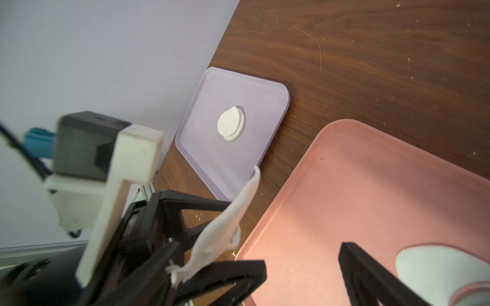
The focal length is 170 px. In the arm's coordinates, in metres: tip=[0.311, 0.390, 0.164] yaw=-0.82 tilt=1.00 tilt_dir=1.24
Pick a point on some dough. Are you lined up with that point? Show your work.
Dough: pixel (438, 263)
Spot straight below the gripper: (325, 240)
Gap right in the image: about 0.092 m
Gap up in the image: about -0.013 m
Image right, in the arm's axes = (cos(yaw), sin(yaw)) = (cos(-0.82), sin(-0.82)) = (0.682, -0.731)
Image up, in the arm's axes = (-sin(yaw), cos(yaw)) = (0.731, 0.682)
Move = gap right * image right + gap up * image up = 0.092 * (0.682, -0.731) + (-0.013) * (0.731, 0.682) = (0.053, -0.076) m
New position = tip + move = (0.311, 0.390) + (0.053, -0.076) = (0.364, 0.314) m
Distance to move = sqrt(0.053^2 + (-0.076)^2) = 0.093 m
Lined up (within 0.02 m)? 0.093 >= 0.02, so no
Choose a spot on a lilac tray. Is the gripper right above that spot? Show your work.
Lilac tray: pixel (211, 164)
Spot straight below the gripper: (325, 240)
Gap right in the image: about -0.216 m
Gap up in the image: about 0.130 m
Image right, in the arm's axes = (cos(yaw), sin(yaw)) = (cos(-0.82), sin(-0.82)) = (0.682, -0.731)
Image up, in the arm's axes = (-sin(yaw), cos(yaw)) = (0.731, 0.682)
Move = gap right * image right + gap up * image up = -0.216 * (0.682, -0.731) + 0.130 * (0.731, 0.682) = (-0.052, 0.247) m
New position = tip + move = (0.311, 0.390) + (-0.052, 0.247) = (0.259, 0.637) m
Distance to move = sqrt((-0.052)^2 + 0.247^2) = 0.252 m
Lined up (within 0.02 m)? 0.252 >= 0.02, so no
